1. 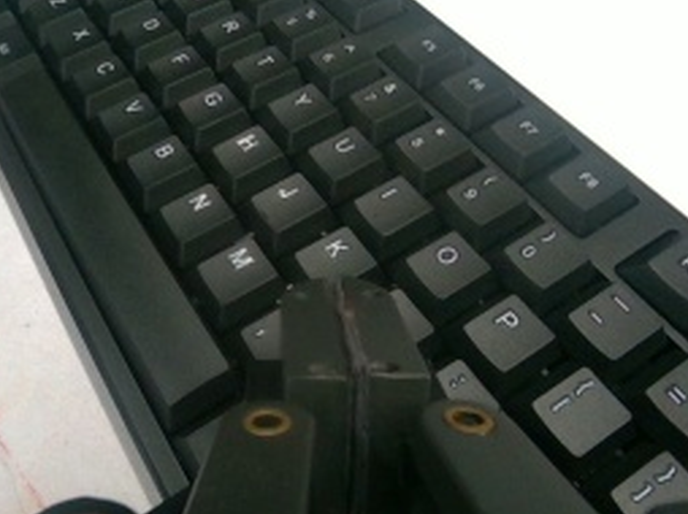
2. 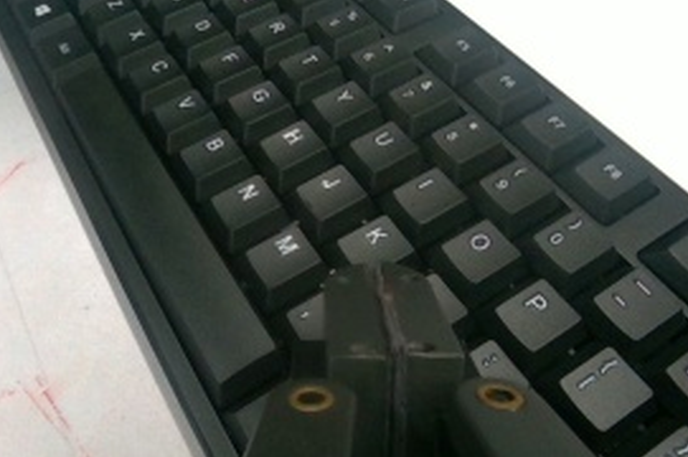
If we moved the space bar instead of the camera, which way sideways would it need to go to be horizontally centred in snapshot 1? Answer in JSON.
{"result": "right"}
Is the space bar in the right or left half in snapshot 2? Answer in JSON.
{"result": "left"}
